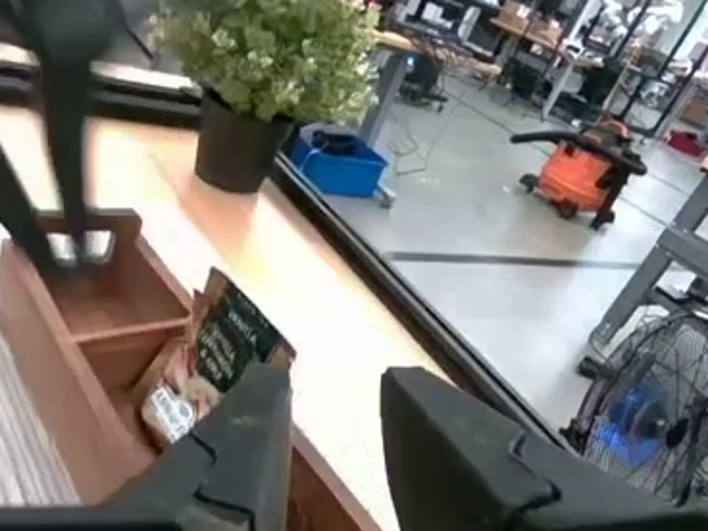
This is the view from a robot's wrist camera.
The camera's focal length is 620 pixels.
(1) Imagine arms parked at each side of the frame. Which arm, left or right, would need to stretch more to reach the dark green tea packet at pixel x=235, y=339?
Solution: Right.
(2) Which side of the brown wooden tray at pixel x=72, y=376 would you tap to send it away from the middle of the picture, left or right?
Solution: Right.
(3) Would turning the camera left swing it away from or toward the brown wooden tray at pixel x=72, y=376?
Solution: Toward.
